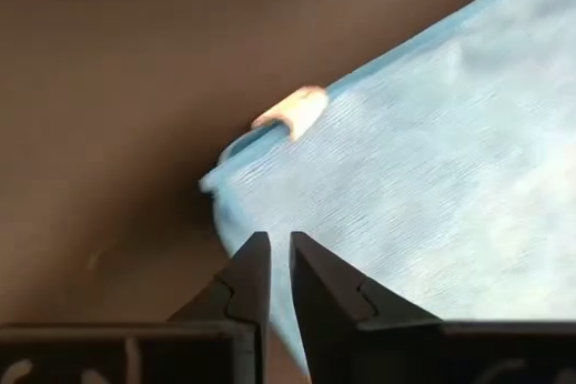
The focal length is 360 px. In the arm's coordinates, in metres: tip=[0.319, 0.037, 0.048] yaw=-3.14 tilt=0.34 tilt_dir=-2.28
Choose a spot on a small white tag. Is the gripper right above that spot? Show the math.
Small white tag: pixel (292, 110)
Going straight down, the gripper lands at: (245, 219)
Error right in the picture: about 0.016 m
Error up in the picture: about 0.047 m
Picture right, in the arm's axes = (cos(yaw), sin(yaw)) = (cos(-3.14), sin(-3.14)) = (-1.000, -0.002)
Picture up, in the arm's axes = (-sin(yaw), cos(yaw)) = (0.002, -1.000)
Move = error right * picture right + error up * picture up = 0.016 * (-1.000, -0.002) + 0.047 * (0.002, -1.000) = (-0.016, -0.047) m
Target = tip + move = (0.319, 0.037) + (-0.016, -0.047) = (0.303, -0.010) m
Length of the move = sqrt((-0.016)^2 + (-0.047)^2) = 0.050 m
Lined up (within 0.02 m)? 0.050 >= 0.02, so no
